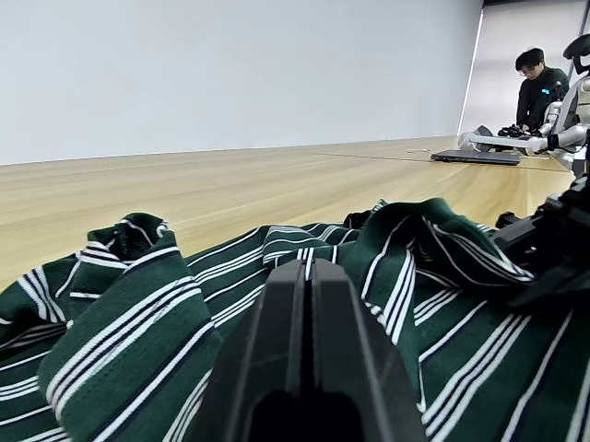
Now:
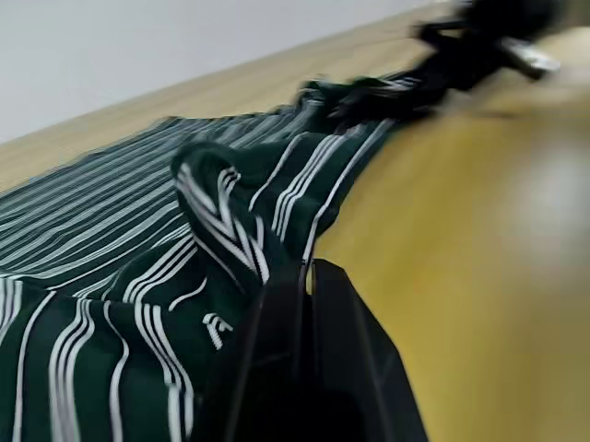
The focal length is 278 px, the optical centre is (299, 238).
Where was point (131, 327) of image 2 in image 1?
moved
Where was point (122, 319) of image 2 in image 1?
moved
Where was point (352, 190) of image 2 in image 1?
hidden
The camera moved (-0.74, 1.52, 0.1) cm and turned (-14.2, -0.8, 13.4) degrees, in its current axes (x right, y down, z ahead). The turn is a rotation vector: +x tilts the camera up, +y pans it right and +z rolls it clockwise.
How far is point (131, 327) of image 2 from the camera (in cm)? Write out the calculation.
Same point in image 1: it moved, so can't triangulate
Depth by eye ≈ 11.7 cm
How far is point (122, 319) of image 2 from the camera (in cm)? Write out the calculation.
Same point in image 1: it moved, so can't triangulate
Depth by eye ≈ 12.0 cm
